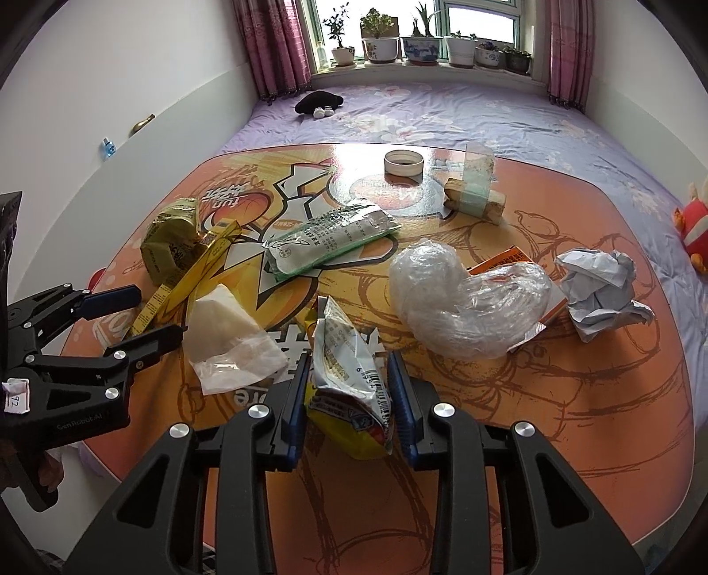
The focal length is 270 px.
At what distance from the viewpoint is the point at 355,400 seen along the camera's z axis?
8.7cm

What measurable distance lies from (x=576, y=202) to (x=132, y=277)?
0.448 m

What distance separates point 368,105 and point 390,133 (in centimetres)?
36.1

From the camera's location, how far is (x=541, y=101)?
3.495 ft

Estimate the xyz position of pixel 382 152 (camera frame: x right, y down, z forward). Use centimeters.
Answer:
(3.2, -15.4, 27.3)

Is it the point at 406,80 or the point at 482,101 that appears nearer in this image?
the point at 482,101

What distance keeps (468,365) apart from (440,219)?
11.4 cm

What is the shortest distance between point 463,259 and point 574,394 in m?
0.110

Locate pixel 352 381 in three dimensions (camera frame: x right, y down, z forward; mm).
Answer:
(0, 32, 93)

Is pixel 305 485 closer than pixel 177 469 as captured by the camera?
No

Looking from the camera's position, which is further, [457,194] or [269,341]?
[457,194]

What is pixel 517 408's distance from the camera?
0.347ft

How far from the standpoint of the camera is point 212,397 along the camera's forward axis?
12.3 cm

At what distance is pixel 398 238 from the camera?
18.2 centimetres

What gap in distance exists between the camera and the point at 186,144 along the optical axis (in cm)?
73.0

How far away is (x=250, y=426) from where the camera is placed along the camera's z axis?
0.224 feet

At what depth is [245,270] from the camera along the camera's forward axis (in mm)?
176
